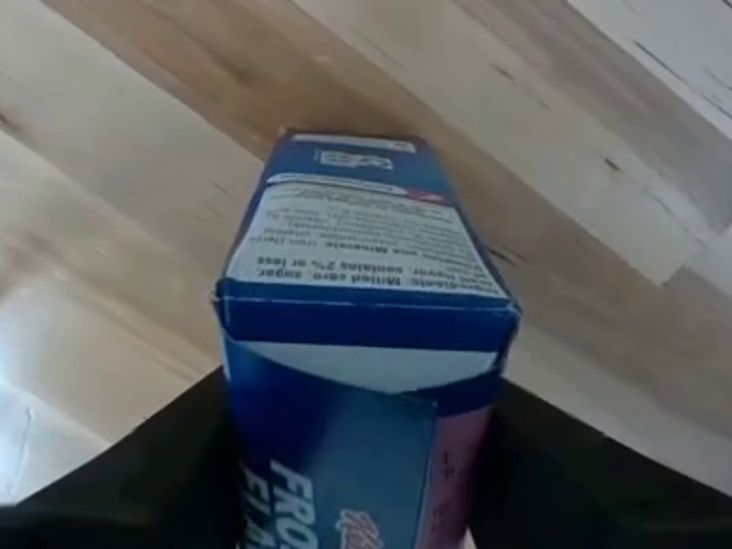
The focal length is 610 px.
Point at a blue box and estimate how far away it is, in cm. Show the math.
Location: (368, 310)
Edge pixels: (227, 373), (497, 373)
Span in pixels = 497 - 227 = 270 px
Real span ≈ 3.3 cm
Distance = focal length × real span / span in pixels = 610 × 3.3 / 270 = 7.5 cm
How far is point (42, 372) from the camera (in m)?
0.241
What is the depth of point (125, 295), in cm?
22.2
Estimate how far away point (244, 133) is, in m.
0.193
